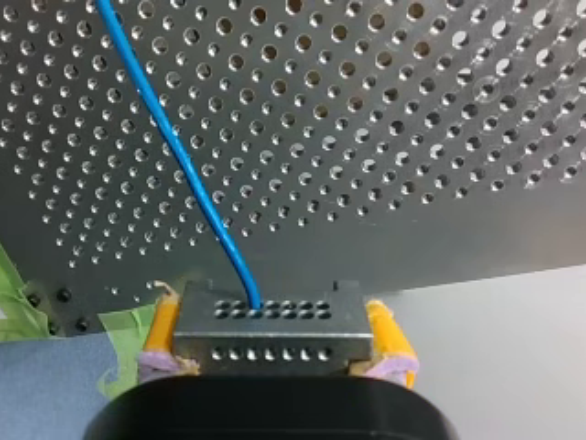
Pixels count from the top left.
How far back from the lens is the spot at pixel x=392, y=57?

Maybe 30.8cm.

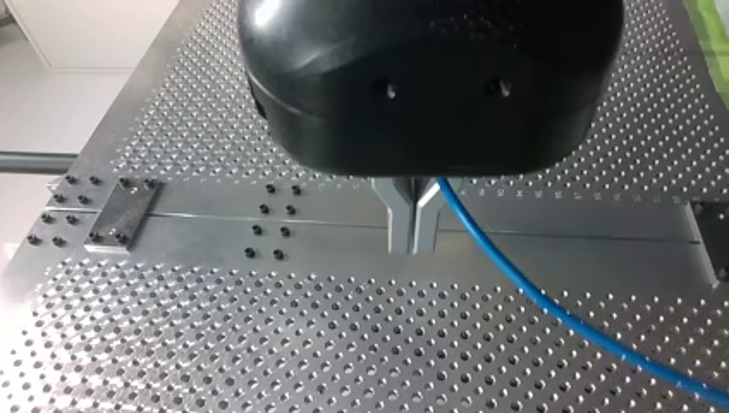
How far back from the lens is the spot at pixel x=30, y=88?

Maybe 191.8cm.

